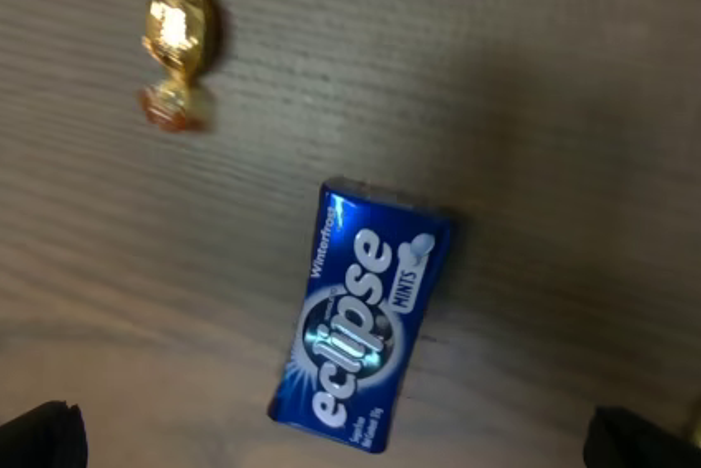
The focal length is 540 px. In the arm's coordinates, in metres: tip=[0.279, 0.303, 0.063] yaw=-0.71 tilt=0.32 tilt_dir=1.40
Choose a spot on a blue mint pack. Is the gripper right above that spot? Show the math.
Blue mint pack: pixel (361, 341)
Spot straight below the gripper: (375, 313)
Offset right in the image ≈ -0.004 m
Offset up in the image ≈ -0.009 m
Image right, in the arm's axes = (cos(yaw), sin(yaw)) = (cos(-0.71), sin(-0.71)) = (0.758, -0.652)
Image up, in the arm's axes = (-sin(yaw), cos(yaw)) = (0.652, 0.758)
Move = offset right × image right + offset up × image up = -0.004 × (0.758, -0.652) + (-0.009) × (0.652, 0.758) = (-0.009, -0.004) m
New position = tip + move = (0.279, 0.303) + (-0.009, -0.004) = (0.270, 0.299) m
Distance to move = √((-0.009)² + (-0.004)²) = 0.010 m
Lined up (within 0.02 m)? 0.010 < 0.02, so yes
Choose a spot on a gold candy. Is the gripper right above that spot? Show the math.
Gold candy: pixel (177, 35)
Spot straight below the gripper: (375, 313)
Offset right in the image ≈ -0.061 m
Offset up in the image ≈ 0.074 m
Image right, in the arm's axes = (cos(yaw), sin(yaw)) = (cos(-0.71), sin(-0.71)) = (0.758, -0.652)
Image up, in the arm's axes = (-sin(yaw), cos(yaw)) = (0.652, 0.758)
Move = offset right × image right + offset up × image up = -0.061 × (0.758, -0.652) + 0.074 × (0.652, 0.758) = (0.002, 0.096) m
New position = tip + move = (0.279, 0.303) + (0.002, 0.096) = (0.281, 0.399) m
Distance to move = √(0.002² + 0.096²) = 0.096 m
Lined up (within 0.02 m)? 0.096 ≥ 0.02, so no
